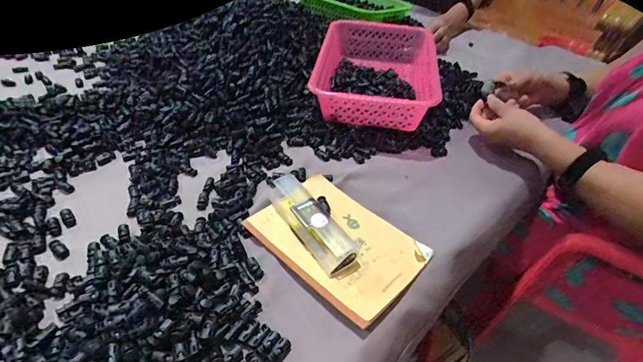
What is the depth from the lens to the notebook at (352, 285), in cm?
48.4
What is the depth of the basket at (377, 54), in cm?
70.5
